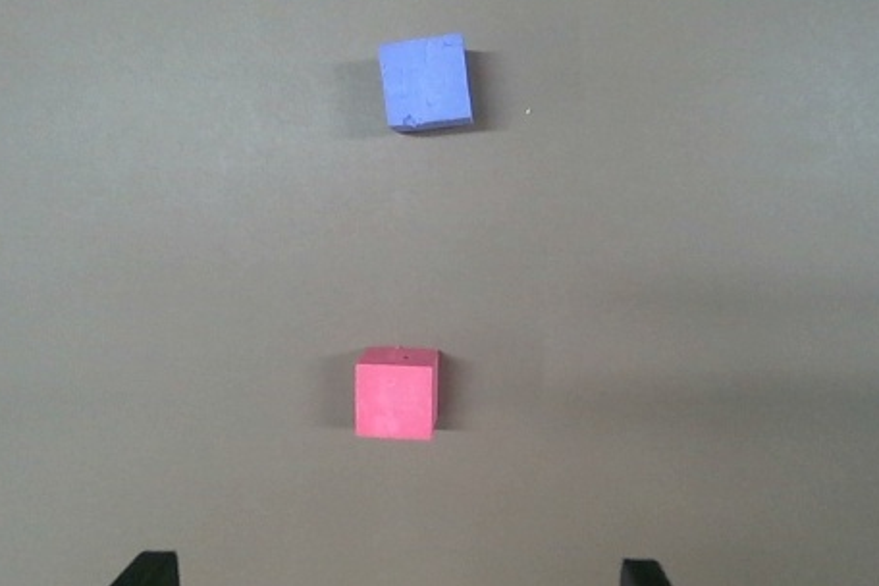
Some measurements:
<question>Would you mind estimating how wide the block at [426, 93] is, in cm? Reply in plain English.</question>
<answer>The span of the block at [426, 93] from edge to edge is 5.9 cm.</answer>
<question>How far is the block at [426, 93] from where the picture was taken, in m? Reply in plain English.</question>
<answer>The block at [426, 93] appears at a camera distance of 0.533 m.</answer>
